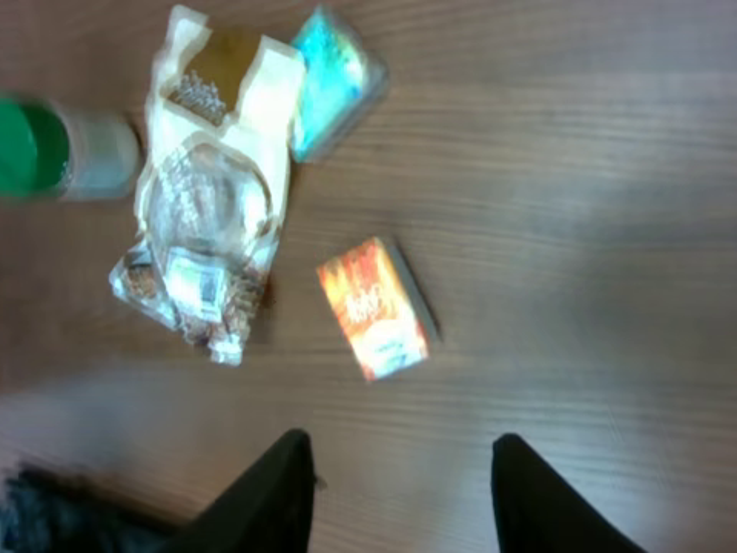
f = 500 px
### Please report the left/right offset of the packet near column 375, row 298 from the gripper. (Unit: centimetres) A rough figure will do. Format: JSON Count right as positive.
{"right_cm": -2}

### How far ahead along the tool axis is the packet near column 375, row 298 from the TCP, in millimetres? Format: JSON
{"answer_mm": 200}

